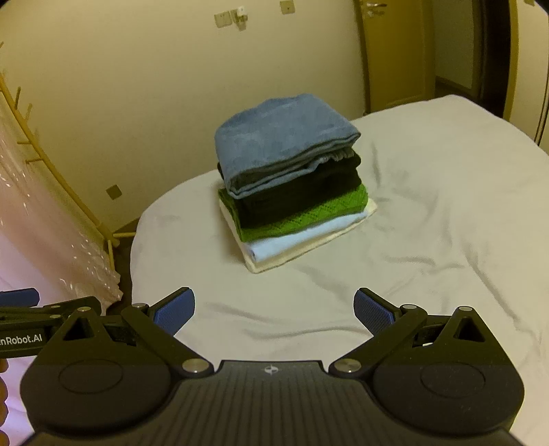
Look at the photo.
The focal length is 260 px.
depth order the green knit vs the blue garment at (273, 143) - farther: the green knit
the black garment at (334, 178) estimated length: 0.23 metres
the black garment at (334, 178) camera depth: 0.45 metres
